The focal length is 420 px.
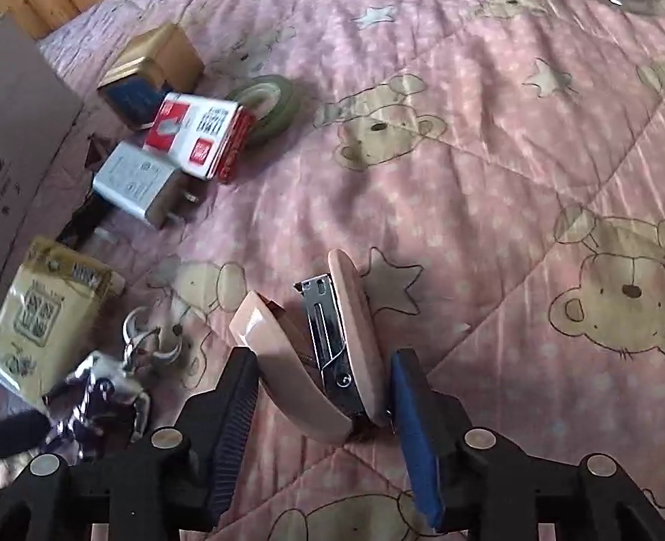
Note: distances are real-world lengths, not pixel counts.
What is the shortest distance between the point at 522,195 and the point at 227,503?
13.9 cm

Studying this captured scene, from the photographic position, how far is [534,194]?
0.473ft

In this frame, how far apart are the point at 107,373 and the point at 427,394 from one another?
12.2cm

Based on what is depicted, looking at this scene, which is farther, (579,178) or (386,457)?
(579,178)

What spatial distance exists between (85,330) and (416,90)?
189 mm

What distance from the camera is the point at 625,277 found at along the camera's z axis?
0.119 meters

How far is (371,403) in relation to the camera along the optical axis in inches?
4.39

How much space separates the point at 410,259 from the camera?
0.488ft

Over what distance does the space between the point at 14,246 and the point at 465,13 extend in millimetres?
345

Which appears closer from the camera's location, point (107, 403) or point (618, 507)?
point (618, 507)

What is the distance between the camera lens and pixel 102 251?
20.4 cm

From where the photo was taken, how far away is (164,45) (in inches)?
8.47

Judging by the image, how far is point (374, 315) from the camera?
0.470 ft

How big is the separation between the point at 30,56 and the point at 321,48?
0.240 meters

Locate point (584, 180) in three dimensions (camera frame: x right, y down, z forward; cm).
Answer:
(9.8, -3.4, 14.0)

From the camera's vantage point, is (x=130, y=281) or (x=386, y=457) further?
(x=130, y=281)

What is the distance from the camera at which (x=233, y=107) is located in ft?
0.586

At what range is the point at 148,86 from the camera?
214 millimetres

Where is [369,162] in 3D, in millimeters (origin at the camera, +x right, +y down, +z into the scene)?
(16, -46, 174)

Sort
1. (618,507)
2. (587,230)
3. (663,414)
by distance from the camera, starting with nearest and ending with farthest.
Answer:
(618,507), (663,414), (587,230)

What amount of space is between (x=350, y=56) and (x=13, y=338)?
0.230m

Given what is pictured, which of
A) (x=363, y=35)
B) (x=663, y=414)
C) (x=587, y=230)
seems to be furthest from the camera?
(x=363, y=35)

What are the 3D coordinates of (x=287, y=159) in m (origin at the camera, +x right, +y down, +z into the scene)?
(-0.021, -0.052, 0.191)
